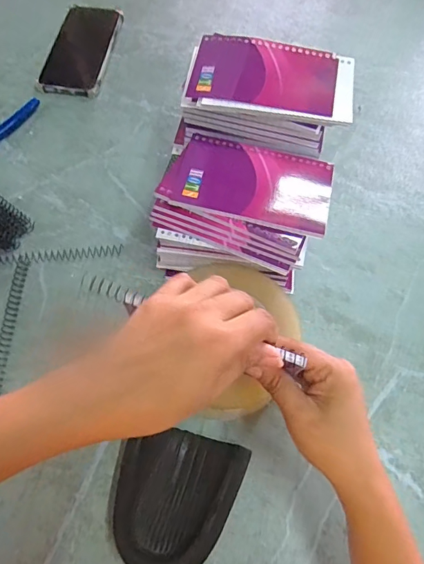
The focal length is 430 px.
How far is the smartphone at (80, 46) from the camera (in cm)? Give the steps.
Opposite edges: (95, 7), (65, 94)
True span parallel to the image plane ≈ 12.8 cm
Apparent span = √((95 − 65)² + (94 − 7)²) = 92 px
Depth = focal length × true span / apparent span = 430 × 12.8 / 92 = 59.8 cm
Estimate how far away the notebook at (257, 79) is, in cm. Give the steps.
Opposite edges: (188, 68), (353, 90)
True span parallel to the image plane ≈ 15.1 cm
Apparent span = √((353 − 188)² + (90 − 68)²) = 166 px
Depth = focal length × true span / apparent span = 430 × 15.1 / 166 = 39.1 cm
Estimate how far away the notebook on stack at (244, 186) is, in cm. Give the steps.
Opposite edges: (168, 168), (330, 202)
True span parallel to the image plane ≈ 14.4 cm
Apparent span = √((330 − 168)² + (202 − 168)²) = 166 px
Depth = focal length × true span / apparent span = 430 × 14.4 / 166 = 37.3 cm
